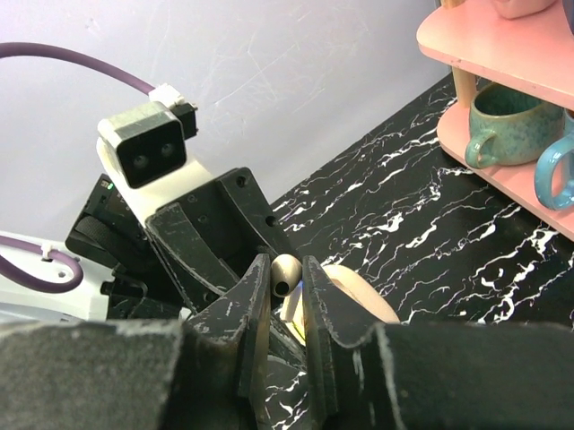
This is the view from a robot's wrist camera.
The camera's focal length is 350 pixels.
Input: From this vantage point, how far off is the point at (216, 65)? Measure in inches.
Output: around 23.4 in
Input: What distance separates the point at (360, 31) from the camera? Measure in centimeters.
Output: around 66.1 cm
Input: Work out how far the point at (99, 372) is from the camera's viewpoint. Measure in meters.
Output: around 0.031 m
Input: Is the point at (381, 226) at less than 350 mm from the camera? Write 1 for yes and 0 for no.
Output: 0
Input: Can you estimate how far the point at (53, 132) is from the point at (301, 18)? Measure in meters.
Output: around 0.454 m
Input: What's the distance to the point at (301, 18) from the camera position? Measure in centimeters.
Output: around 61.0 cm
